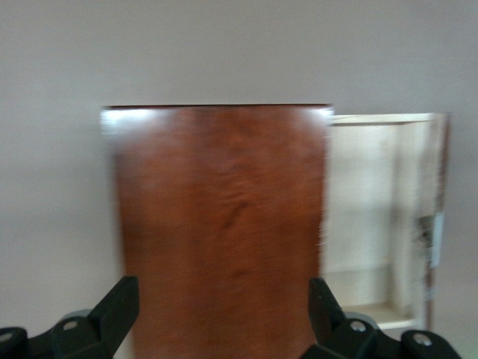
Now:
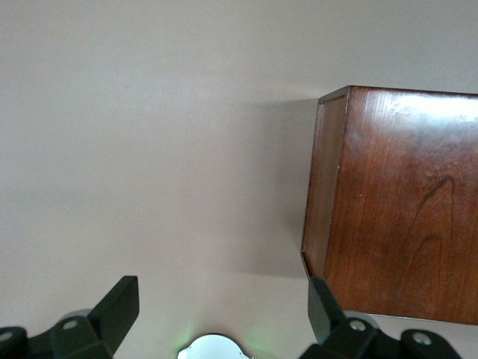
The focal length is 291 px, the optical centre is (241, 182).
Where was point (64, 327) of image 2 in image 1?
on the gripper
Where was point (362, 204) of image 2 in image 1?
[152, 243]
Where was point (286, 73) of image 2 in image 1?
[113, 89]
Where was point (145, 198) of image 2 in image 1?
out of view
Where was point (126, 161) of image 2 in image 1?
out of view
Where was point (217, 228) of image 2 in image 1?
[69, 268]
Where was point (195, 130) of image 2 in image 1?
[21, 162]
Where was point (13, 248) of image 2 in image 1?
out of view
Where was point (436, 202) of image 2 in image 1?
[237, 231]
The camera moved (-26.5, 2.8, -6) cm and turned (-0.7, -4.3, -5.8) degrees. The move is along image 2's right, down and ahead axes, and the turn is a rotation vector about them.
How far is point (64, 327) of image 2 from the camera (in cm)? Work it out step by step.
Same point in image 1: it moves with the camera, so can't triangulate
Depth by eye: about 10.2 cm
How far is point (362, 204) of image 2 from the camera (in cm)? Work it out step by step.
Same point in image 1: (152, 243)
Lens distortion: small
With the camera's turn undone = (152, 243) rotated by (0.7, 4.3, 5.8) degrees = (170, 230)
Shift in x = 170 - 362 = -192 px
Pixels from centre = 170 - 241 = -71 px
Depth = (focal length * move right - pixels from centre * move ahead) / shift = (291 * (-26.5) - (-71) * (-6)) / (-192) = (-7711.5 - 426) / (-192) = -8137.5 / (-192) = 42.4 cm
